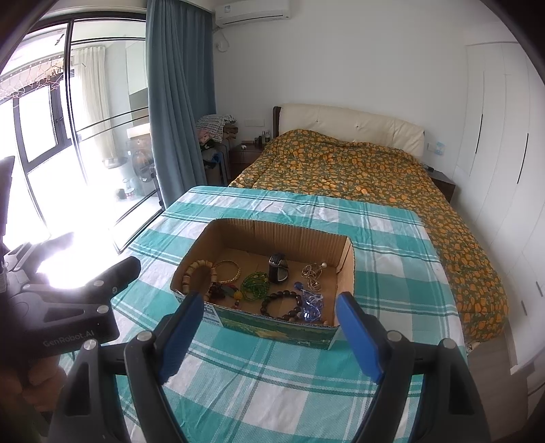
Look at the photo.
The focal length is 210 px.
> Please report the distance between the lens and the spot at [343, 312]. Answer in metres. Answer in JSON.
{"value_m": 0.112}
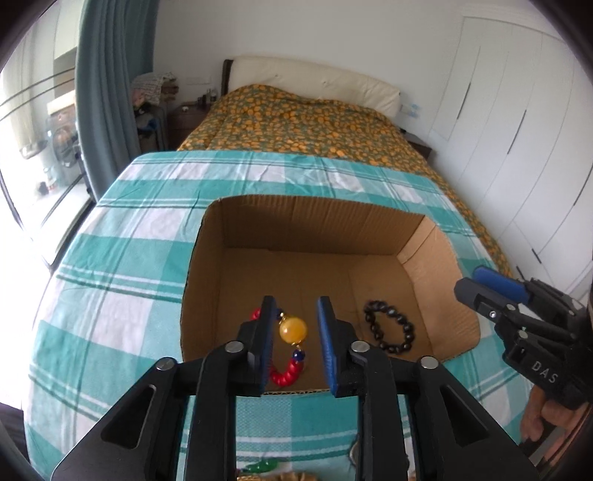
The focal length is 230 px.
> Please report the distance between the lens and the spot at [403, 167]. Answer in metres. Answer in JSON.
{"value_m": 1.369}
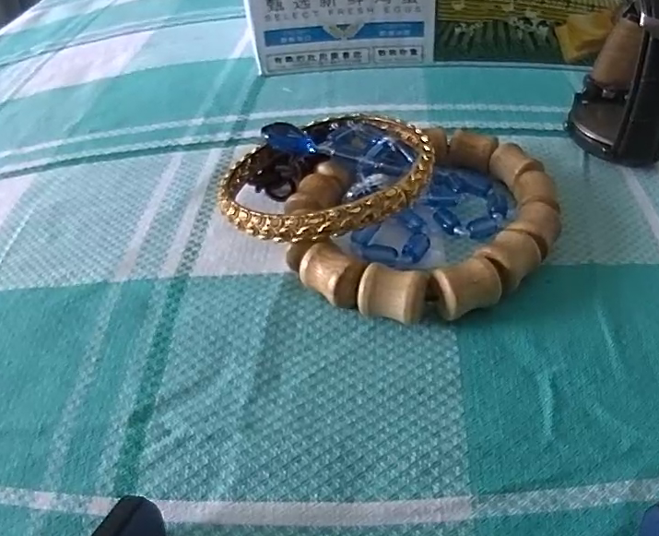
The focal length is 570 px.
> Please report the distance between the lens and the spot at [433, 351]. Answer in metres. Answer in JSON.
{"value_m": 0.140}
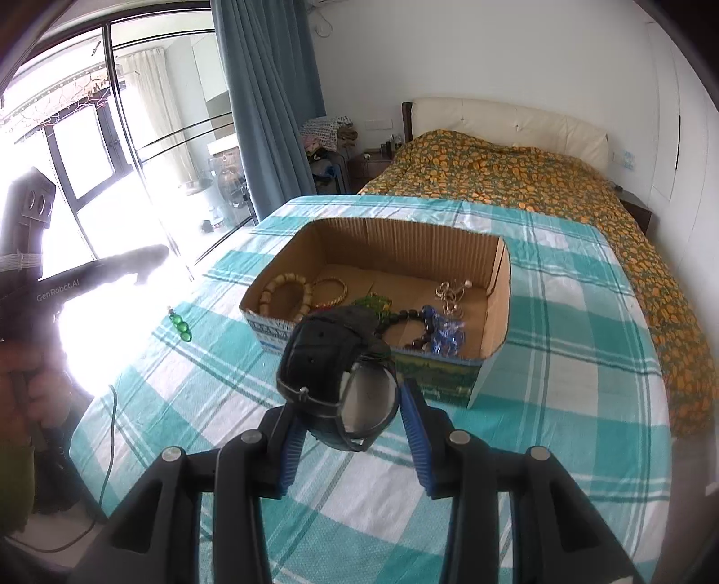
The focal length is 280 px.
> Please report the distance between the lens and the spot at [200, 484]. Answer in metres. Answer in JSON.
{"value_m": 0.063}
